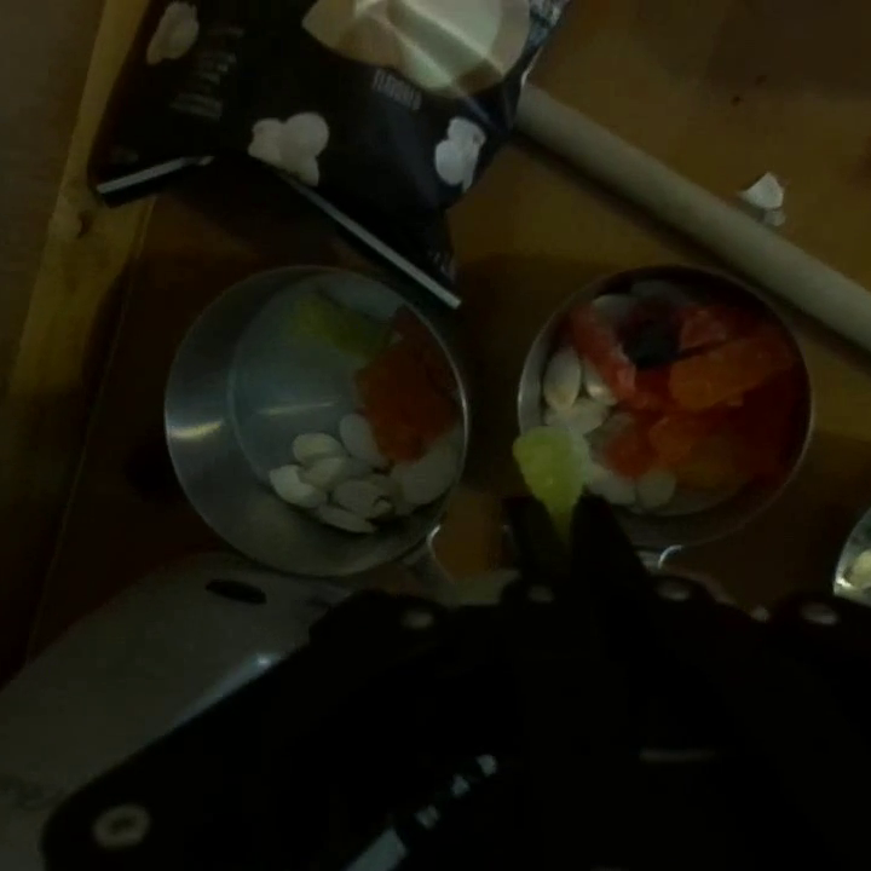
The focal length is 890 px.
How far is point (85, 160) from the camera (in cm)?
25.3
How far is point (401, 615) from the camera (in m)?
0.119
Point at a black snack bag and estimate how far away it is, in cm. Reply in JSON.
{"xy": [349, 134], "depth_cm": 21.0}
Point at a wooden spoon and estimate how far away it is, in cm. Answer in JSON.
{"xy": [711, 218], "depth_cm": 23.1}
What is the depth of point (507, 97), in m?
0.227
